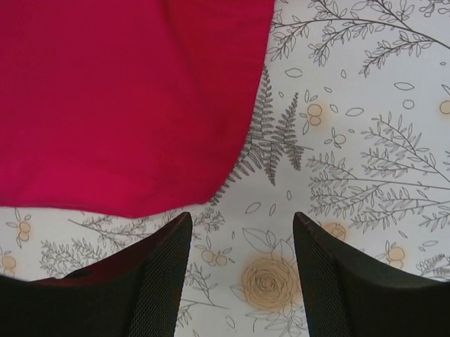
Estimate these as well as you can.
Input: What lateral offset do the fingertips have to make up to be aligned with the red cloth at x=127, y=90? I need it in centimetres.
Output: left 7.6
Input: Distance the end effector must still advance to draw level with the red cloth? I need it in centimetres. Leave out the unit.
Output: 9.0
